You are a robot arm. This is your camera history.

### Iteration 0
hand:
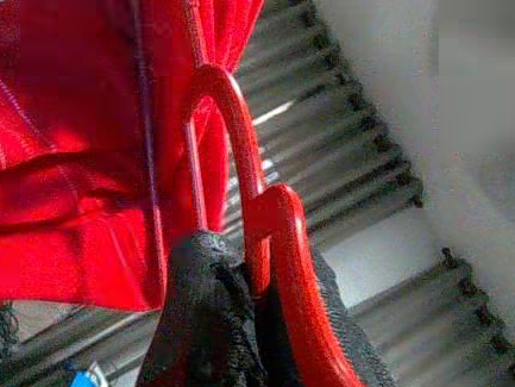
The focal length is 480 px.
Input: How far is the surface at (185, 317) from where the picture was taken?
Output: 68mm.

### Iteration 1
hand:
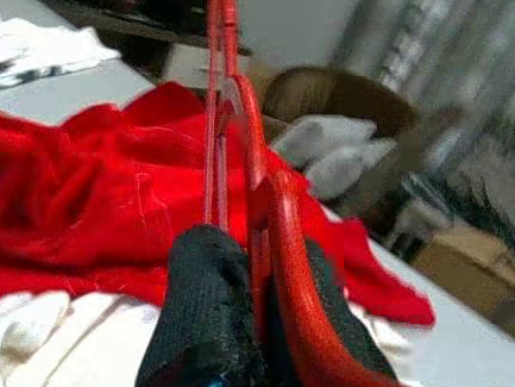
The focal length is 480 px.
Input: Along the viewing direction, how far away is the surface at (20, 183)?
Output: 273mm.
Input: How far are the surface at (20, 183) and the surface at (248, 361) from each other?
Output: 253mm.
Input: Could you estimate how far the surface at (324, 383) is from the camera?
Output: 64mm.
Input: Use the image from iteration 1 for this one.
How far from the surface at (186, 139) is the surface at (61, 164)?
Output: 109mm.
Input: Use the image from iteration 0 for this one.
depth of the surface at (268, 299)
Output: 69mm.
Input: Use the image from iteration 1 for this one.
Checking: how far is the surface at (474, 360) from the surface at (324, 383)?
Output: 555mm.
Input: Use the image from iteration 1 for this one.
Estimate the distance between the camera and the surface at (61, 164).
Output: 290mm.
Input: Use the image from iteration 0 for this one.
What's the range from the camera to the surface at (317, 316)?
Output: 61mm.
